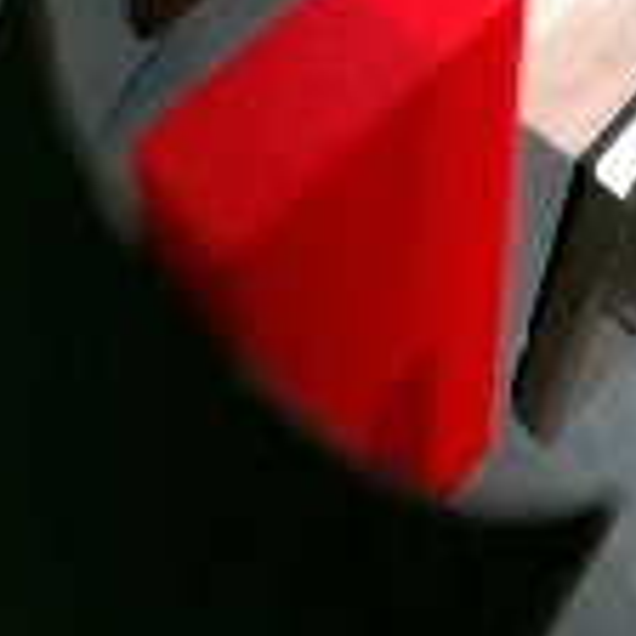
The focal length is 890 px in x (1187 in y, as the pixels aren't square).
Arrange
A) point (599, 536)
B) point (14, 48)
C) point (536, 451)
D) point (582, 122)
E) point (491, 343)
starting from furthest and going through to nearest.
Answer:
point (582, 122) → point (536, 451) → point (491, 343) → point (14, 48) → point (599, 536)

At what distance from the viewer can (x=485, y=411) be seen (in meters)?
0.197

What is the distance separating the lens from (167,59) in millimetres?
503

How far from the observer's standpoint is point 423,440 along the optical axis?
0.178 m

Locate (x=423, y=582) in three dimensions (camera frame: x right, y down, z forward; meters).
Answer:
(0.012, 0.023, 0.102)

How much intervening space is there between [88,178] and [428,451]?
0.272ft

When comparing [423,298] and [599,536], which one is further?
[423,298]

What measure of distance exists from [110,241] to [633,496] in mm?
276

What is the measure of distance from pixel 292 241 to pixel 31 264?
4.5cm

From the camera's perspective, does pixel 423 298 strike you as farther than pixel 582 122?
No

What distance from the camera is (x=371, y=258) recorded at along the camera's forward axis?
13.6 centimetres

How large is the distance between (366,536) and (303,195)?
0.036 metres

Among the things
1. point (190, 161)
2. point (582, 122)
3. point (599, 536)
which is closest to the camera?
point (599, 536)

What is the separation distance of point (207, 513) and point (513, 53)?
0.072 m

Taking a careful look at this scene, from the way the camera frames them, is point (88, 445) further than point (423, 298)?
No

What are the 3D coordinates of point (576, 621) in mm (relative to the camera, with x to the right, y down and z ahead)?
(92, 82, 320)

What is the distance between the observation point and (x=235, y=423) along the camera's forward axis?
117 mm

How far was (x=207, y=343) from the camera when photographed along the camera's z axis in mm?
121

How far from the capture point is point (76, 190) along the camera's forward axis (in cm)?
13.7

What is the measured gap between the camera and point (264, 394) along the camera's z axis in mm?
115

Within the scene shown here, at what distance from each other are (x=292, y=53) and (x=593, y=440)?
0.887ft

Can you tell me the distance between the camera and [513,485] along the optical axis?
1.155ft

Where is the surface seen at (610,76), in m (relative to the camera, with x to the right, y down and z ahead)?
(0.183, -0.114, 0.567)
